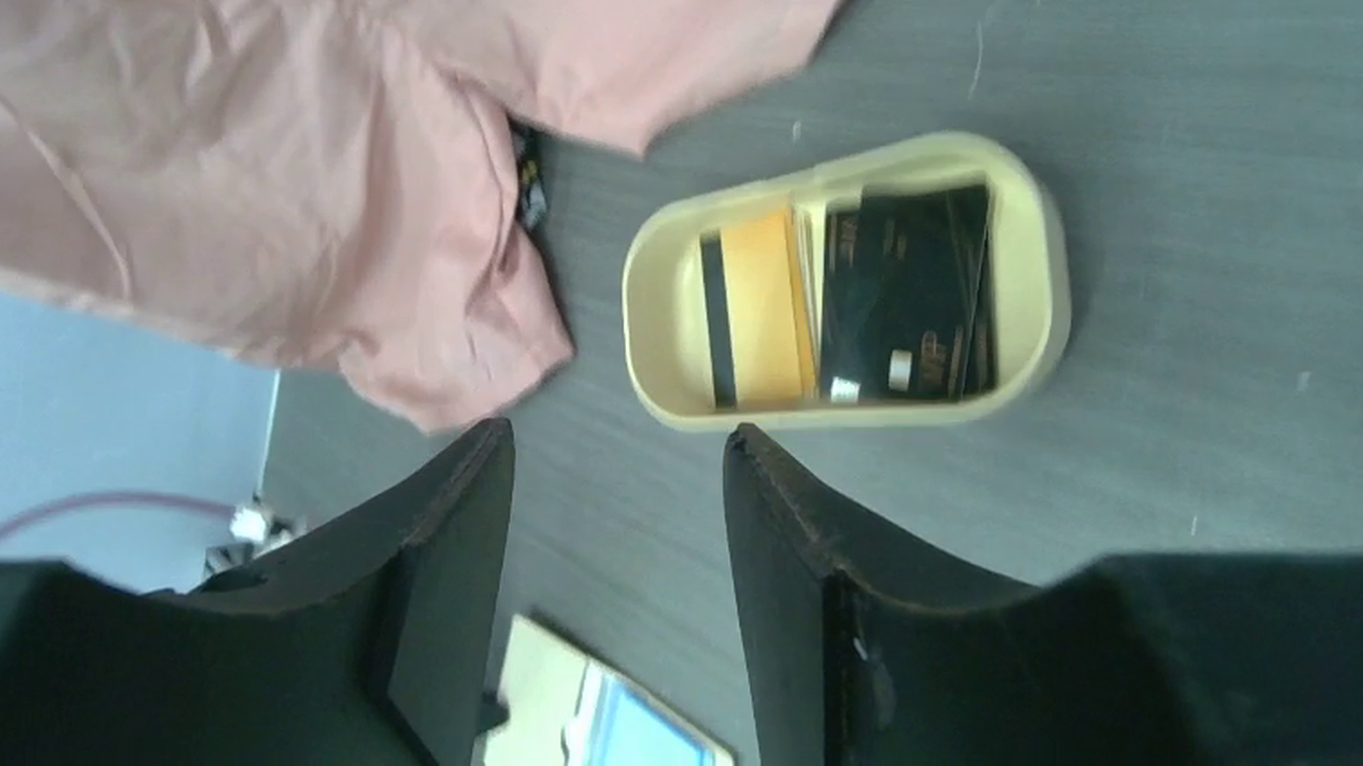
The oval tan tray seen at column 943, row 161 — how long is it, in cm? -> 19.0 cm
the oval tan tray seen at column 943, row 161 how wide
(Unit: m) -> 0.113 m
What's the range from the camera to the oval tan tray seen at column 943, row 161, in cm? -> 30.8 cm
